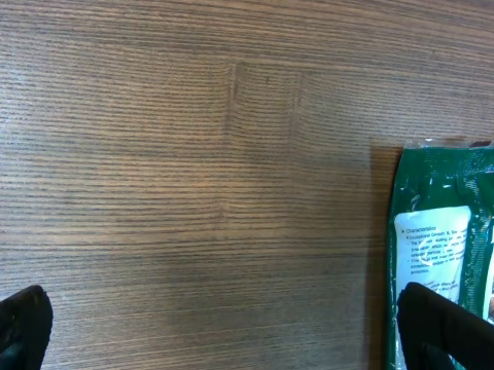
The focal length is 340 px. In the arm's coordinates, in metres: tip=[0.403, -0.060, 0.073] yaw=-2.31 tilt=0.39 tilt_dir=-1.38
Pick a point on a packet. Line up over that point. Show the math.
Packet: pixel (472, 196)
Going straight down, the gripper lands at: (185, 226)
Error right in the image ~ 0.180 m
Error up in the image ~ 0.011 m
Image right, in the arm's axes = (cos(yaw), sin(yaw)) = (cos(-2.31), sin(-2.31)) = (-0.674, -0.739)
Image up, in the arm's axes = (-sin(yaw), cos(yaw)) = (0.739, -0.674)
Move = error right * image right + error up * image up = 0.180 * (-0.674, -0.739) + 0.011 * (0.739, -0.674) = (-0.113, -0.140) m
Goal = tip + move = (0.403, -0.060) + (-0.113, -0.140) = (0.290, -0.200) m
Distance to move = sqrt((-0.113)**2 + (-0.140)**2) = 0.180 m
Lined up already (within 0.02 m)? 0.180 >= 0.02, so no
